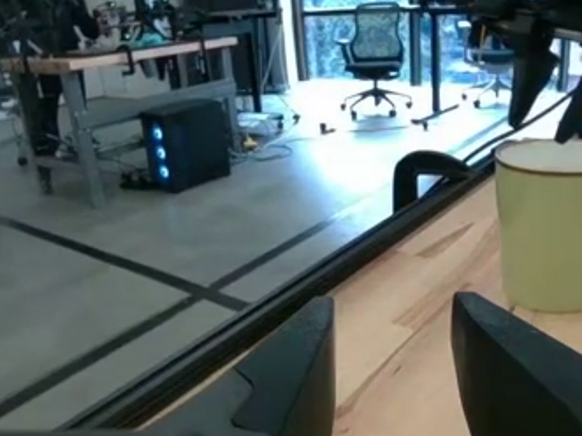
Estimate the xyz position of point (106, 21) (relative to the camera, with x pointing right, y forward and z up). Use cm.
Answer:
(-110.2, 352.4, 118.1)

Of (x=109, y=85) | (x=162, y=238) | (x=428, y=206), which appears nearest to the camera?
(x=428, y=206)

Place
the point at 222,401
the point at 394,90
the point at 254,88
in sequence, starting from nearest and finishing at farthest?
the point at 222,401
the point at 254,88
the point at 394,90

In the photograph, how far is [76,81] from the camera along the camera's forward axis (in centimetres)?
319.5

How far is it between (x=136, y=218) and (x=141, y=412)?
2.86m

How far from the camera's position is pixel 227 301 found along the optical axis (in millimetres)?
2197

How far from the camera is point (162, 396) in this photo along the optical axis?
0.38 m

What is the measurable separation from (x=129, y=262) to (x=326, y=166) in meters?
1.57

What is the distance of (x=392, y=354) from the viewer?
404 mm

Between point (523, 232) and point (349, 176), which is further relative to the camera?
point (349, 176)

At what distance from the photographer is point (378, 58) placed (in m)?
5.05

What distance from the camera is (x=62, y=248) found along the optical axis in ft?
9.37

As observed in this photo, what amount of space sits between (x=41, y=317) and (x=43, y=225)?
3.547 ft

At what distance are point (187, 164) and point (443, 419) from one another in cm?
327.0

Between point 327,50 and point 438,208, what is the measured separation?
528.0cm

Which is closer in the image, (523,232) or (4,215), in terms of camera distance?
(523,232)

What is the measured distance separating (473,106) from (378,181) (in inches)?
80.82

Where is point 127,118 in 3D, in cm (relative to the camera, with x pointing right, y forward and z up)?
(-94.1, 340.1, 57.8)

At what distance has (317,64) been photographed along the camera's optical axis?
5.77m

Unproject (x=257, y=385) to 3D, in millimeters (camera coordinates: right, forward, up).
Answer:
(-4, 69, -20)

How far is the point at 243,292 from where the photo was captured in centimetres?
225.4

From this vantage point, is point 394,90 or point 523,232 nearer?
point 523,232

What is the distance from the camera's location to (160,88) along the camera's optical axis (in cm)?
384.0
